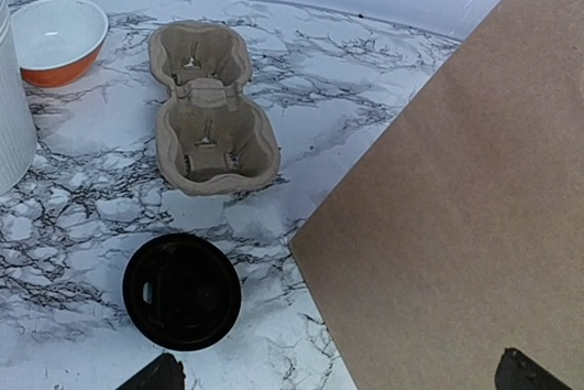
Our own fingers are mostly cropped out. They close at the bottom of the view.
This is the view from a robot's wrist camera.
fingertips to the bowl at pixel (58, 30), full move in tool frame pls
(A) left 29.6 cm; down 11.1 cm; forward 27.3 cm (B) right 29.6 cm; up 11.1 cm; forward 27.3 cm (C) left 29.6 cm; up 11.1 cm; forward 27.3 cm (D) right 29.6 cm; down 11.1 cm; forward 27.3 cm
(C) left 29.6 cm; up 11.1 cm; forward 27.3 cm

